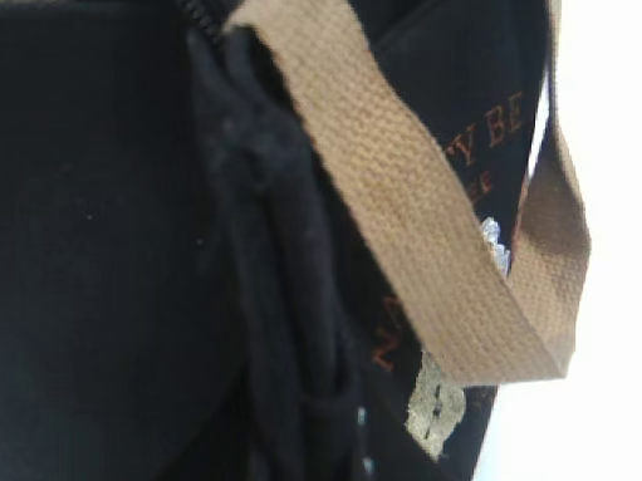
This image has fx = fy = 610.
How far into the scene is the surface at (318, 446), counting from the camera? About 8.8 centimeters.
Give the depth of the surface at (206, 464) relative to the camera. About 7.9 centimeters.
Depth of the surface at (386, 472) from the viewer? About 7.8 centimeters.
